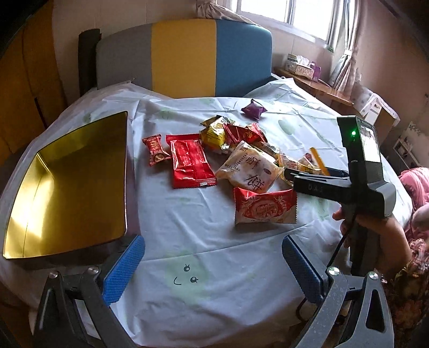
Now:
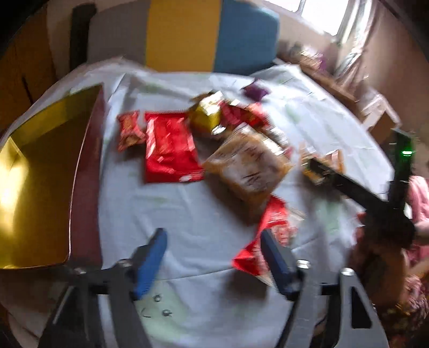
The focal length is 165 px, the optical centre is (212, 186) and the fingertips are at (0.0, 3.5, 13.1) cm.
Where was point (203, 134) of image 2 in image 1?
[213, 151]
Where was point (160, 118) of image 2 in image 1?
[179, 140]
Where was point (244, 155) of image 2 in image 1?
[245, 164]
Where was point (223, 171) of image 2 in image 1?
[230, 176]
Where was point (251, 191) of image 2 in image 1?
[251, 188]
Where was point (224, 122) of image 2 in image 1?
[228, 141]
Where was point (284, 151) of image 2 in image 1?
[277, 159]
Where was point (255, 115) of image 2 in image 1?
[253, 132]
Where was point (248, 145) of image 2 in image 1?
[248, 156]
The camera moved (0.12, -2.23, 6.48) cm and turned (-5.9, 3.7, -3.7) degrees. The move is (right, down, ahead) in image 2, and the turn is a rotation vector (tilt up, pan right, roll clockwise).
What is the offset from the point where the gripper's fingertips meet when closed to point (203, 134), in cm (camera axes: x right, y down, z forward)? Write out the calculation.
Same point in image 1: (213, 151)
Lens distortion: small
With the camera's turn undone = (213, 151) rotated by (5.9, -3.7, 3.7) degrees = (205, 133)
Parallax in x = 205 - 203 = 2 px, too small to triangulate
Estimated depth: about 21.0 cm
Right of the camera: about -1.3 cm
Down from the camera: about -6.9 cm
From the fingertips = (right, down, depth) - fingertips = (-1.3, -6.9, 21.0) - (0.0, 3.5, 13.1) = (-1.3, -10.4, 7.9) cm
Between the fingers? no
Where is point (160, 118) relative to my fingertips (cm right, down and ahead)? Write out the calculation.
Same point in image 1: (179, 140)
Lens distortion: too large to triangulate
Estimated depth: about 21.0 cm
Right of the camera: about -7.4 cm
Down from the camera: about -9.7 cm
From the fingertips = (right, down, depth) - fingertips = (-7.4, -9.7, 21.0) - (0.0, 3.5, 13.1) = (-7.4, -13.2, 7.9) cm
Between the fingers? no
